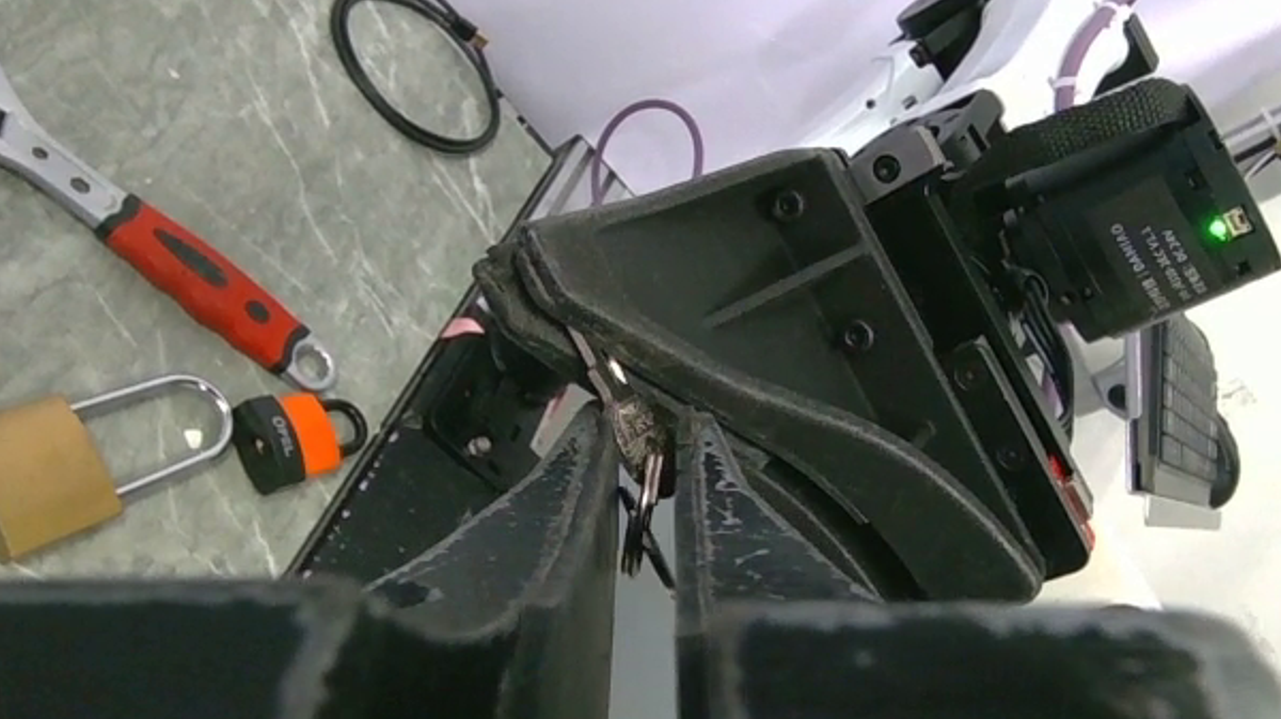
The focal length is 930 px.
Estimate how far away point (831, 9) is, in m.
0.740
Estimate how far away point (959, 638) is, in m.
0.034
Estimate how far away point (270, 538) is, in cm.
43.9
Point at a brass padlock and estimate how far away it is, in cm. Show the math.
Pixel: (37, 487)
Edge pixels: (72, 405), (118, 515)
Span in pixels = sqrt((118 - 72)**2 + (515 - 405)**2) = 119 px
Actual span ~ 4.9 cm
Depth = focal length * actual span / span in pixels = 930 * 4.9 / 119 = 38.3 cm
